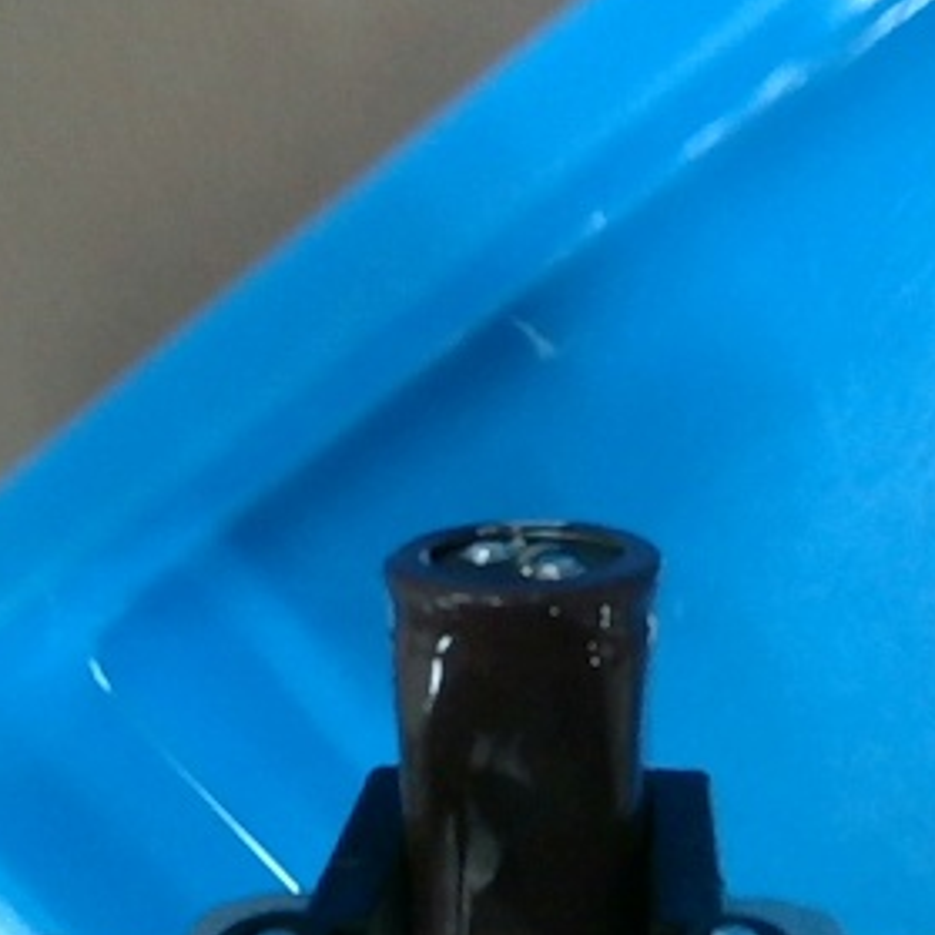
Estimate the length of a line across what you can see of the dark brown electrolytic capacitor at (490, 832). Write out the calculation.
Real size ≈ 2.4 cm
Opposite edges: (407, 832), (638, 832)
Size in the image = 638 - 407 = 231 px
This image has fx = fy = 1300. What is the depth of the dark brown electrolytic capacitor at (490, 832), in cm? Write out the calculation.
Distance from the camera = focal length * real size / size in the image = 1300 * 2.4 / 231 = 13.5 cm
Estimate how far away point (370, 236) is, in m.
0.147
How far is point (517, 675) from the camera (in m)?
0.128
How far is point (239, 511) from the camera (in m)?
0.189
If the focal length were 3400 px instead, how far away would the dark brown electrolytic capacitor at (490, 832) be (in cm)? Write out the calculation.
Distance from the camera = focal length * real size / size in the image = 3400 * 2.4 / 231 = 35.3 cm
